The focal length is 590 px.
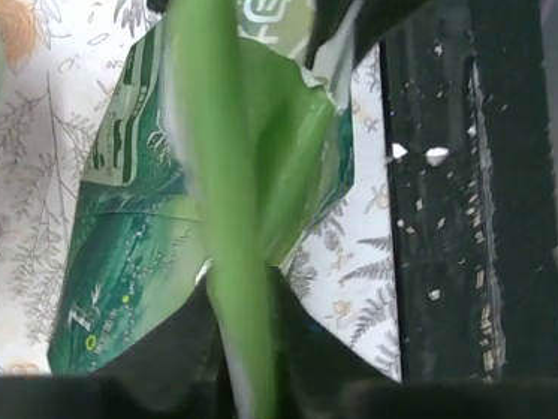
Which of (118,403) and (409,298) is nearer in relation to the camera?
(118,403)

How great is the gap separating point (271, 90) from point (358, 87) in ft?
0.841

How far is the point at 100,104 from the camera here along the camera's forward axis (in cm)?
34.2

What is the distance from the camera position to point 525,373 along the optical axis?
401 mm

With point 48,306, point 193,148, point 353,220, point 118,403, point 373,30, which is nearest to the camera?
point 118,403

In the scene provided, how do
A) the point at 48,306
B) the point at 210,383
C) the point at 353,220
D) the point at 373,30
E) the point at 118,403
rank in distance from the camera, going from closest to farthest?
the point at 118,403 → the point at 210,383 → the point at 373,30 → the point at 48,306 → the point at 353,220

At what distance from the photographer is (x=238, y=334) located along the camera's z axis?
9.3 centimetres

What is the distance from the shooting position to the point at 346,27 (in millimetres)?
150

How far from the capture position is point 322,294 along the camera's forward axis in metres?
0.370

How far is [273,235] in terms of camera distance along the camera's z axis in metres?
0.137

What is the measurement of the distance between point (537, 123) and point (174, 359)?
38.9 cm

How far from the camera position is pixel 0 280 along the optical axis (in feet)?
1.064

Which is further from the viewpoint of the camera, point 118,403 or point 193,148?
point 193,148

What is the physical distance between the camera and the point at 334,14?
0.478ft

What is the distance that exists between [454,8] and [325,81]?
0.300 meters

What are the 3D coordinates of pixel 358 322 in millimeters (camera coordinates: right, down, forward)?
(50, 71, 374)

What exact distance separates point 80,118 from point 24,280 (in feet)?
0.322

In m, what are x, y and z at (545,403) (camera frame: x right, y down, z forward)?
(0.015, 0.011, 0.034)

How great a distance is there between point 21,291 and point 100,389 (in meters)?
0.319

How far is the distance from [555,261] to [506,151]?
0.273 ft

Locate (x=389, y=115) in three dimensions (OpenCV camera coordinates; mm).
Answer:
(73, -62, 390)

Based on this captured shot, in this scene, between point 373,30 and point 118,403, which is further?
point 373,30

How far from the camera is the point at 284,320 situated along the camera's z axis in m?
0.103
